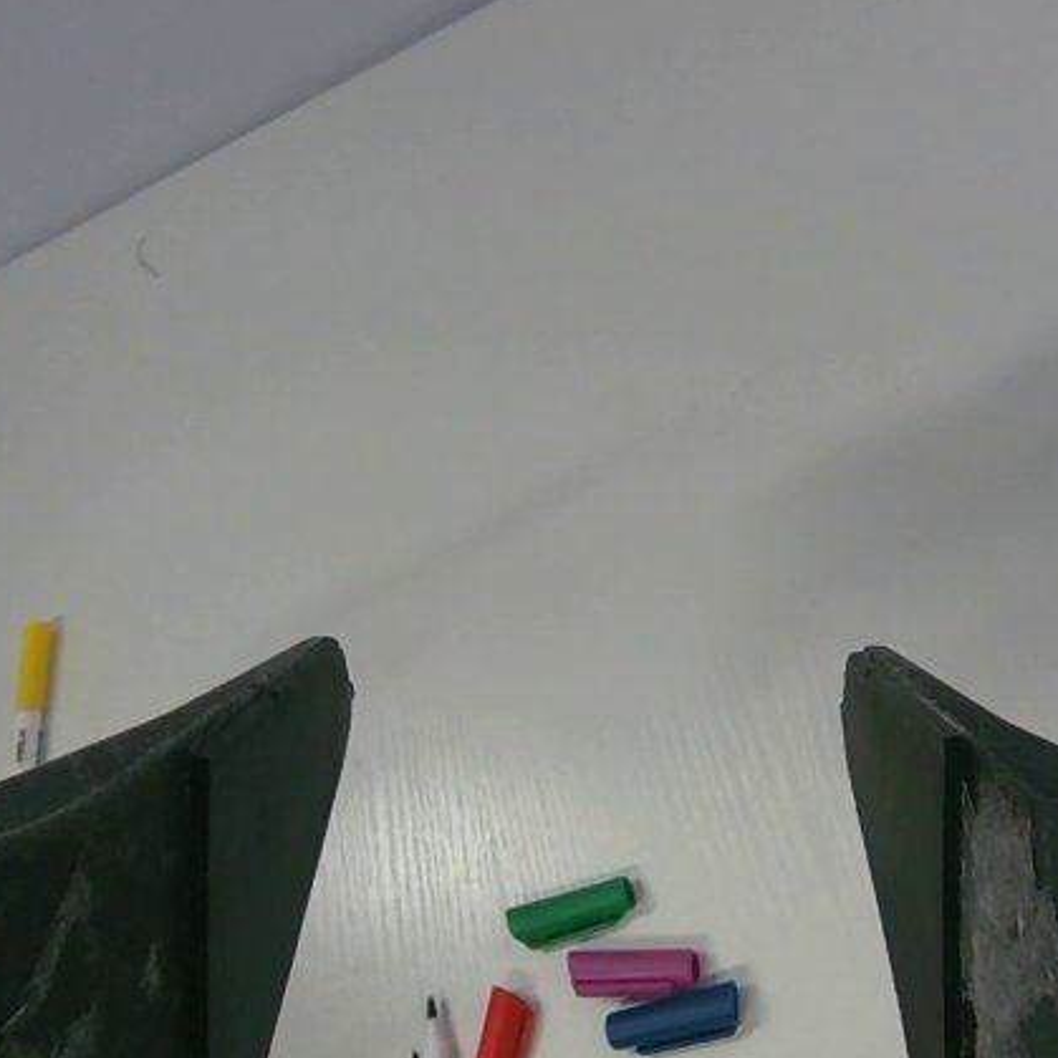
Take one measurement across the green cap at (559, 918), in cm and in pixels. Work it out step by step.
Physical size ≈ 4.3 cm
Opposite edges: (511, 933), (637, 895)
Size in the image = √((637 − 511)² + (933 − 895)²) = 132 px
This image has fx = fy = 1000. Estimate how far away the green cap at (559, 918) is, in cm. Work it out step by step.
Depth = focal length × physical size ÷ size in the image = 1000 × 4.3 ÷ 132 = 32.6 cm
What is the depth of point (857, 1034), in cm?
28.2
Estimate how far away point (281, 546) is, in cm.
42.7
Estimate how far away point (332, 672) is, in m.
0.15
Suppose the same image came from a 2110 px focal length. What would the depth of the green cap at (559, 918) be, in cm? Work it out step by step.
Depth = focal length × physical size ÷ size in the image = 2110 × 4.3 ÷ 132 = 68.7 cm
